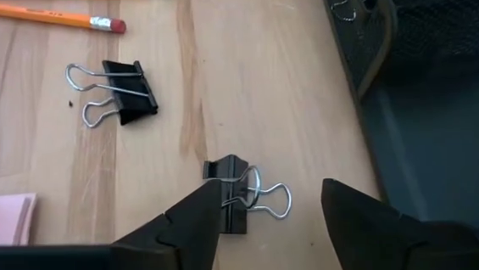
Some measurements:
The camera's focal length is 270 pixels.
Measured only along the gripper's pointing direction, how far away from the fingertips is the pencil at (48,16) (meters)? 0.095
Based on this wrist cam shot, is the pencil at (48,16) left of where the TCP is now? Yes.
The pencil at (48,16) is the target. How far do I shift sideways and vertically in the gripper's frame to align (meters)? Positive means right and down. -0.136, -0.070
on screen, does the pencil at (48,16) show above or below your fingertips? Above.
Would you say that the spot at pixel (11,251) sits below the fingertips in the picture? Yes.
